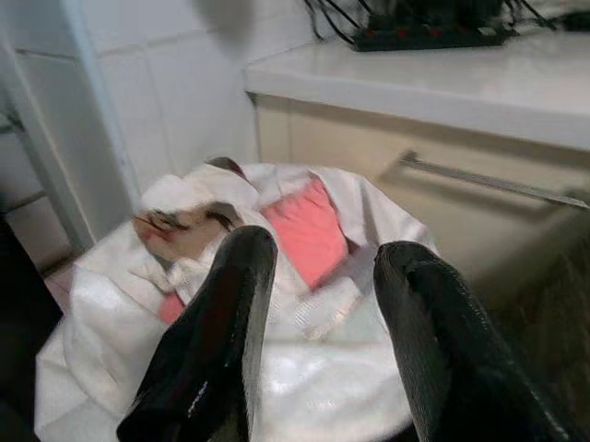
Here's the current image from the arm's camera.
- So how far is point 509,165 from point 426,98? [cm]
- 11.2 centimeters
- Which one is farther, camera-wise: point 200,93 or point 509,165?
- Point 200,93
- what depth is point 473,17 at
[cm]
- 56.1 centimeters
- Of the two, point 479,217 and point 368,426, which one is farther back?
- Point 479,217
